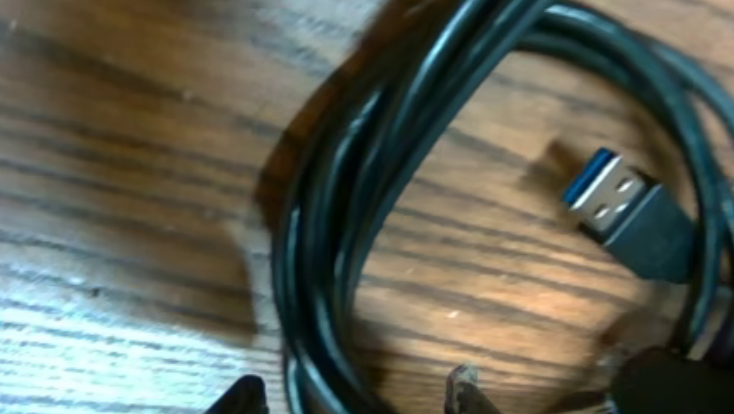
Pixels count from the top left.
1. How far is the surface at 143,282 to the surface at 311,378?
36 mm
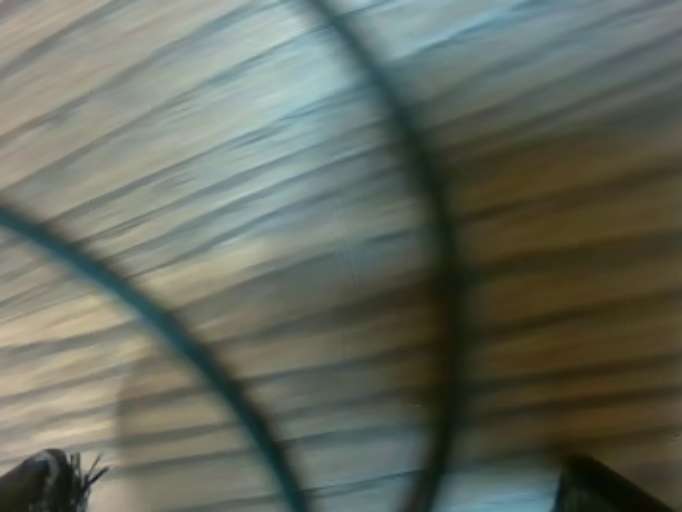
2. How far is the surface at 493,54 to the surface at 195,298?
60 mm
